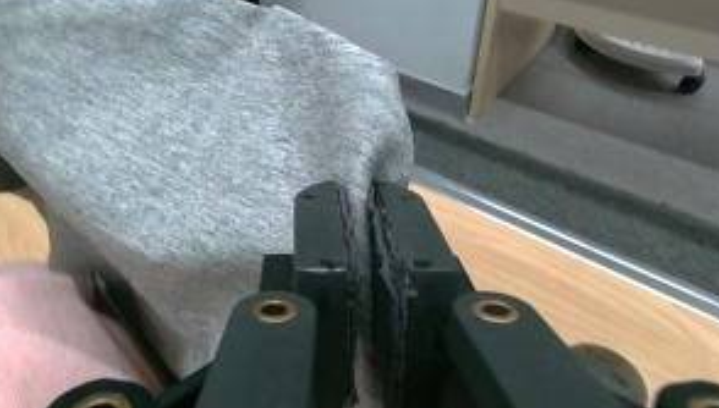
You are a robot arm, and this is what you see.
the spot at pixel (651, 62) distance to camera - 1580 millimeters
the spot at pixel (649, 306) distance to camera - 364 millimeters
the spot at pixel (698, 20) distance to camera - 1096 millimeters
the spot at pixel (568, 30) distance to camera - 1873 millimeters
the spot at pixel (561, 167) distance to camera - 1368 millimeters
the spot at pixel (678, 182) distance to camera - 1328 millimeters
